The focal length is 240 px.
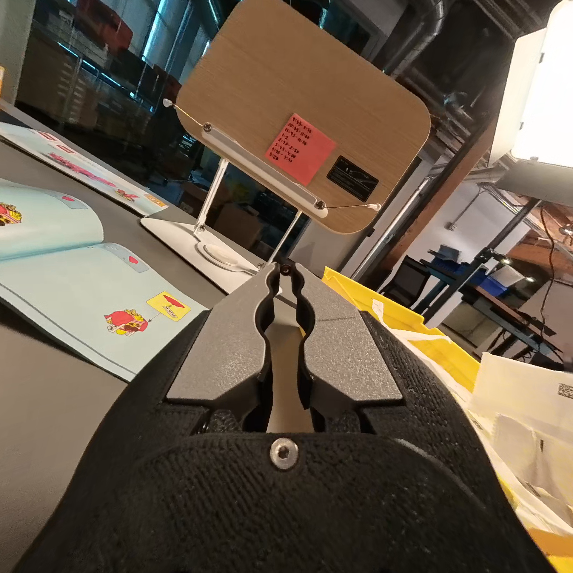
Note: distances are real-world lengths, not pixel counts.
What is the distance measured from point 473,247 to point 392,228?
1923mm

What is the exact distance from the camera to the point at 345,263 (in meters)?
4.25

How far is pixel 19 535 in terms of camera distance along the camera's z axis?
0.09 meters

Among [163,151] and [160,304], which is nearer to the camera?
[160,304]

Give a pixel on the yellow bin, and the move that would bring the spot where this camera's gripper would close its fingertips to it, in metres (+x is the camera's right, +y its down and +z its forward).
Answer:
(403, 313), offset (0.195, 0.058, 0.247)

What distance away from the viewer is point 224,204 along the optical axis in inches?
108.65

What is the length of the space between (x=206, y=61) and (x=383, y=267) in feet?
9.07

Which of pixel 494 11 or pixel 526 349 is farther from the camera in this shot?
pixel 526 349

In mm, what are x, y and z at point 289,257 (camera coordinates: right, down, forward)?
(60, -497, 4193)

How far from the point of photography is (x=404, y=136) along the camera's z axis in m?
0.36

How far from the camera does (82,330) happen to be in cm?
16.2

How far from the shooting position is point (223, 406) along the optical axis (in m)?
0.06

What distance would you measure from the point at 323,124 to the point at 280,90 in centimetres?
8.1

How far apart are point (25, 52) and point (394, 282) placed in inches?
179.06

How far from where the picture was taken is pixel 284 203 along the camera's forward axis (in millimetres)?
4207

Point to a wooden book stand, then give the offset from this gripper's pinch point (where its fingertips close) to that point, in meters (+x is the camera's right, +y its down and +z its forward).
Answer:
(303, 124), offset (0.026, -0.227, 0.203)

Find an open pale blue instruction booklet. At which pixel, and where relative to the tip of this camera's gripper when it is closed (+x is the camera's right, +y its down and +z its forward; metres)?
[93, 294], offset (-0.152, 0.020, 0.037)

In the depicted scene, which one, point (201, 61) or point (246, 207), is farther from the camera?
point (246, 207)

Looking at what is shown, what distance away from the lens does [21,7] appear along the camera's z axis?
2.12 metres

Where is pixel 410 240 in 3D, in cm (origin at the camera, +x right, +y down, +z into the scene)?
(141.1, -52.1, 273.5)

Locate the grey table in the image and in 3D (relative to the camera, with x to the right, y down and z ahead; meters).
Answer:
(46, 403), at (-0.122, 0.060, 0.123)
